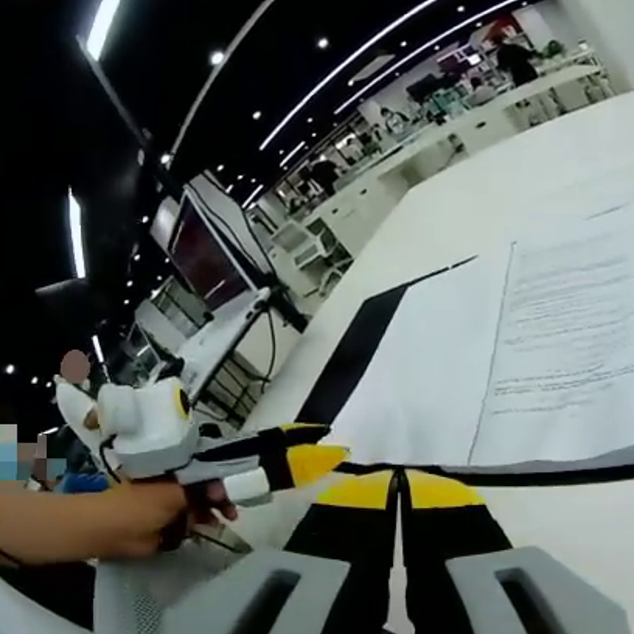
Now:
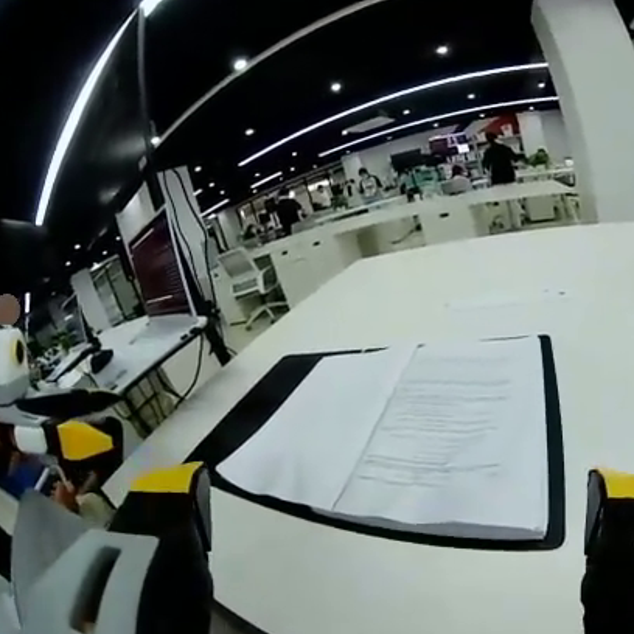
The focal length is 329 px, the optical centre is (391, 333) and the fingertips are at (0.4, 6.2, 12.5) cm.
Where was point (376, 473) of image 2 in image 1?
[512, 402]
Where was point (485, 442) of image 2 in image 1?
out of view
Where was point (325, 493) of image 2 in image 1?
[455, 444]
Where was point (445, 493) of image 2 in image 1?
[608, 408]
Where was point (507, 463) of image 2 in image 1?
out of view
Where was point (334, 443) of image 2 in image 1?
[449, 378]
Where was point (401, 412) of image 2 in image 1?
[520, 319]
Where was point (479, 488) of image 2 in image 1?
out of view
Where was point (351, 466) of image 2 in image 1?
[480, 402]
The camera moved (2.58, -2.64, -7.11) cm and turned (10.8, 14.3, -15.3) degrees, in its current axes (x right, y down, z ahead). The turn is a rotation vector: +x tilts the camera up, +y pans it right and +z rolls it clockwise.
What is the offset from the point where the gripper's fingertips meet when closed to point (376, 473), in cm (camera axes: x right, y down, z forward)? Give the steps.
Same point in image 1: (512, 402)
Lens distortion: too large to triangulate
Depth by eye ≈ 29.8 cm
Right of the camera ≈ -1.4 cm
Down from the camera ≈ 13.5 cm
From the fingertips = (right, down, depth) − fingertips = (-1.4, 13.5, 29.8) − (0.4, 6.2, 12.5) = (-1.8, 7.3, 17.3) cm
If I closed now, would that point be between the fingertips? no
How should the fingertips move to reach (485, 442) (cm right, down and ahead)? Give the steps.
Same point in image 1: out of view, so can't triangulate
Depth by eye ≈ 29.4 cm
Right of the camera ≈ 9.0 cm
Down from the camera ≈ 10.4 cm
From the fingertips = (right, down, depth) − fingertips = (9.0, 10.4, 29.4) − (0.4, 6.2, 12.5) = (8.6, 4.2, 16.9) cm
If I closed now, would that point be between the fingertips? no
